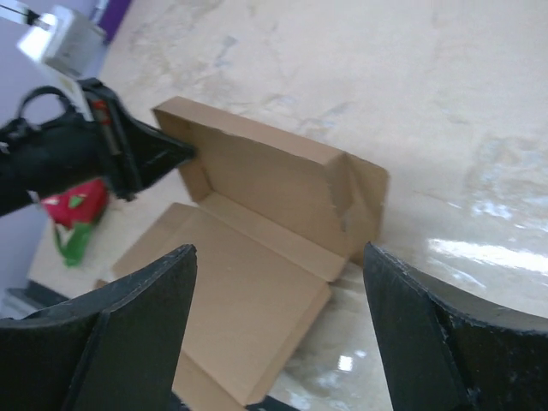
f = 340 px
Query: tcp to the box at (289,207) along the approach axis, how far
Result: 5.3 inches from the fingertips.
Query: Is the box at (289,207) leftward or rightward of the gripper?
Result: My answer: right.
